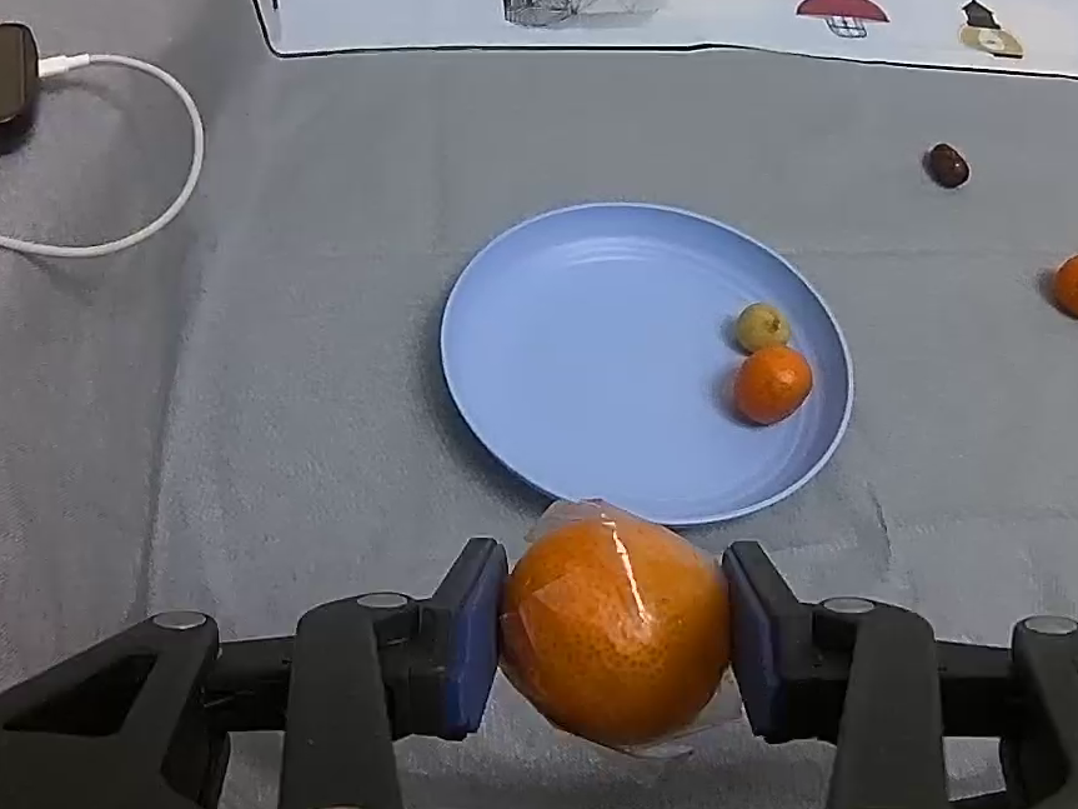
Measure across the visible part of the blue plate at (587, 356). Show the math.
Real size ≈ 19.8 cm
Edges: (446, 310), (850, 412)
Size in the image = √((850 - 446)² + (412 - 310)²) = 417 px
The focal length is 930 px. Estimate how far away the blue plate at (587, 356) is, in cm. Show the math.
Depth = focal length × real size / size in the image = 930 × 19.8 / 417 = 44.2 cm
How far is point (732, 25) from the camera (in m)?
0.682
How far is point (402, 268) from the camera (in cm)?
48.4
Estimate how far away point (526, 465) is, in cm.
40.6
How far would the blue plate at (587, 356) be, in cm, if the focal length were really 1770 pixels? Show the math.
Depth = focal length × real size / size in the image = 1770 × 19.8 / 417 = 84.0 cm
